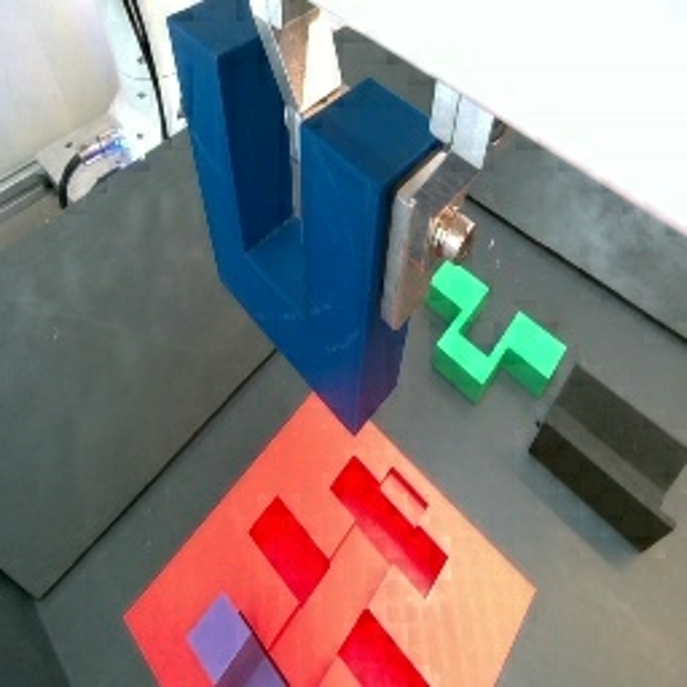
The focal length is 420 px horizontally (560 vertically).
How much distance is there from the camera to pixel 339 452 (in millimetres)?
386

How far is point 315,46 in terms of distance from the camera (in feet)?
0.426

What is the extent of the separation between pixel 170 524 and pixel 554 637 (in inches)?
14.18

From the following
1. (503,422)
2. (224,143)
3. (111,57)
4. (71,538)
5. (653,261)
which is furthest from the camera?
(111,57)

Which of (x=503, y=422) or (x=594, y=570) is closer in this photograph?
(x=594, y=570)

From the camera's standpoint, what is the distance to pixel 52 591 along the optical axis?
0.381m

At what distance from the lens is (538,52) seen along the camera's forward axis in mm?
64

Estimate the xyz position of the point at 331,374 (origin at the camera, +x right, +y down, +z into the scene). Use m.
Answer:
(-0.002, 0.009, 0.184)

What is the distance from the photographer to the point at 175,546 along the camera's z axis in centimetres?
40.0

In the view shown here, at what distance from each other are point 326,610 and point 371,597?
3.7cm

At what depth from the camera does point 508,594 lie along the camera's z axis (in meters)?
0.329

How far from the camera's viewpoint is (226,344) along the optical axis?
0.467 meters

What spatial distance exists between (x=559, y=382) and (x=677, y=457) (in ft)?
0.391

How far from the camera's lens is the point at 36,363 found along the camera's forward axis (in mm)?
367

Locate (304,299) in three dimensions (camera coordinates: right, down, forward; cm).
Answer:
(-1.4, -1.6, 18.6)

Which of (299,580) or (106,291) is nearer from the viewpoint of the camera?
(299,580)

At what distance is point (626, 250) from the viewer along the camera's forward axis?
1.760ft

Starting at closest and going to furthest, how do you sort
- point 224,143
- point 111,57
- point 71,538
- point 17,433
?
point 224,143 < point 17,433 < point 71,538 < point 111,57

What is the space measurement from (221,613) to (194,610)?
0.065 metres

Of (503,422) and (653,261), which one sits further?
(653,261)

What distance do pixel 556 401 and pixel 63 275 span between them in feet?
1.670

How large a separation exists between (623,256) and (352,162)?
0.559 m

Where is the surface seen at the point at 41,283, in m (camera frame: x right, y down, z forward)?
(-0.260, -0.042, 0.368)
